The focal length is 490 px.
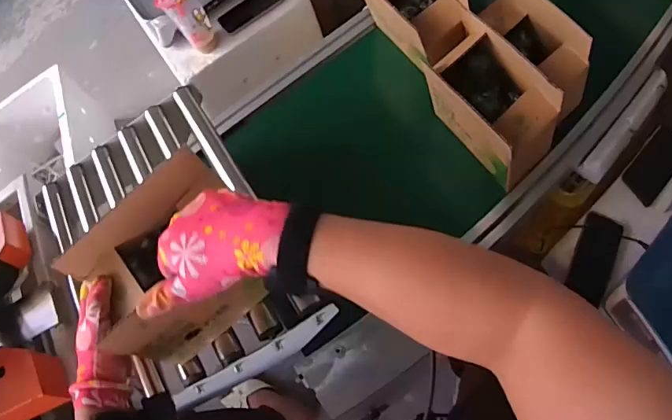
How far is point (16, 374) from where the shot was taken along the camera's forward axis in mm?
488

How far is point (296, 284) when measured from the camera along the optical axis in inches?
13.05

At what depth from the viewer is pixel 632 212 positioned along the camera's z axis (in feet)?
2.45

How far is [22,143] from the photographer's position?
52.88 inches

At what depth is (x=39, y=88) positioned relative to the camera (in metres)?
1.30

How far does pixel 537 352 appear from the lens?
10.65 inches

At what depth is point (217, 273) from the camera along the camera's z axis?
0.35 meters

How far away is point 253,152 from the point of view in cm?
89.5

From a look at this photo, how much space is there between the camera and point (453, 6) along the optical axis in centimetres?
70.9
